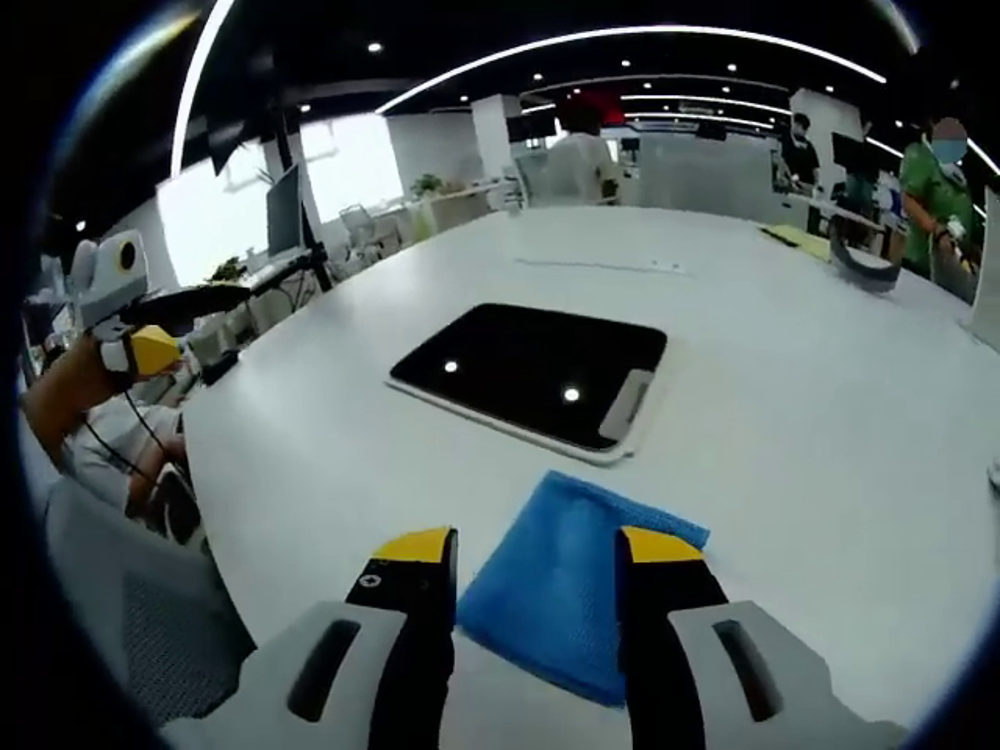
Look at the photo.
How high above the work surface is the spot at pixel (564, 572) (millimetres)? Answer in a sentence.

It's 28 mm up.

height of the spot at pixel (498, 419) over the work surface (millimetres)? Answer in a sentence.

Its height is 0 mm.

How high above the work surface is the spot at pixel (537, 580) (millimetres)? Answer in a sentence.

Its height is 29 mm.

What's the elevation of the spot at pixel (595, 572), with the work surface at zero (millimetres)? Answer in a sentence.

It's 28 mm up.

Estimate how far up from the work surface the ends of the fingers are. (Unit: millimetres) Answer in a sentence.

The tips are 40 mm up.

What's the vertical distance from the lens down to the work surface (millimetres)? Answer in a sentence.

It's 162 mm up.

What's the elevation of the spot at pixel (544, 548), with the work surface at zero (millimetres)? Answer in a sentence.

Its height is 28 mm.

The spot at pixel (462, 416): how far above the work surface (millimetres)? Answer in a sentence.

Its height is 0 mm.

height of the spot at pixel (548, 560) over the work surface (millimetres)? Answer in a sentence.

It's 28 mm up.

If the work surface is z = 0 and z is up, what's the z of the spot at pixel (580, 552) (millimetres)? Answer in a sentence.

It's 28 mm up.

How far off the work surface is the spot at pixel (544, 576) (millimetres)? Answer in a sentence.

It's 29 mm up.

